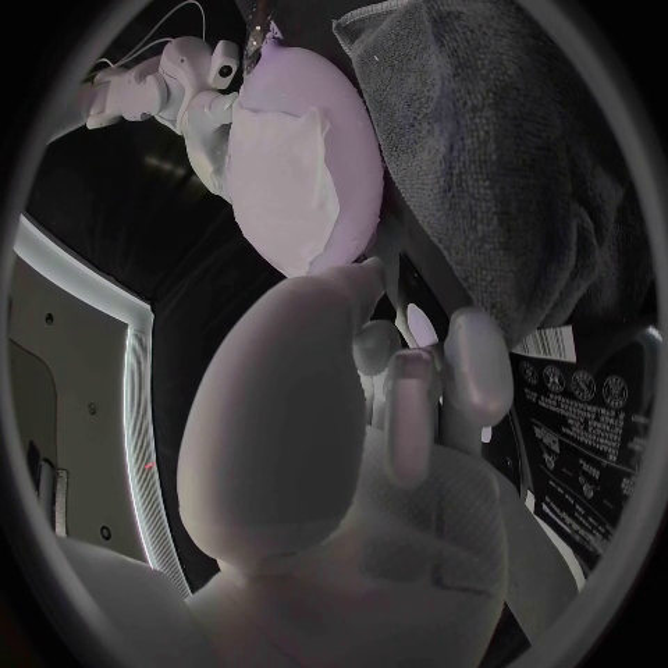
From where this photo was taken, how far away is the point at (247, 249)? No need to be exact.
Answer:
0.93 m.
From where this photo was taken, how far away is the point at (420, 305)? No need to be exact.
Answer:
0.22 m.
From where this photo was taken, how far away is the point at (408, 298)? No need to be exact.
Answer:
0.24 m.
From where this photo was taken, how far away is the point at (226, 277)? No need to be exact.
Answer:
0.93 m.
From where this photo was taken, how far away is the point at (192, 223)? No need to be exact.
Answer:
0.99 m.
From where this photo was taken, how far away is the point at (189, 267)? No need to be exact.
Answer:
1.10 m.
